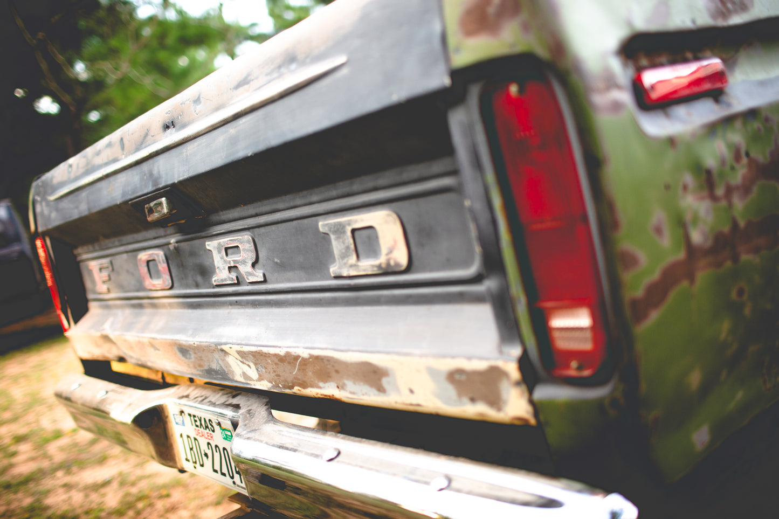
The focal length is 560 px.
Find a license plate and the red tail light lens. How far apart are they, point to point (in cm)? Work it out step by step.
License plate: pixel (206, 445), depth ≈ 123.6 cm
Red tail light lens: pixel (551, 222), depth ≈ 74.1 cm
Offset in the image plane ≈ 77.2 cm
Depth offset = 123.6 − 74.1 = 49.5 cm
Total distance = √(offset in the image plane² + depth offset²) = √(77.2² + 49.5²) = 91.7 cm
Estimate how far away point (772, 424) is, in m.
0.92
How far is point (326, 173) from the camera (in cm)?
96.6
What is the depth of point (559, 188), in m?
0.73
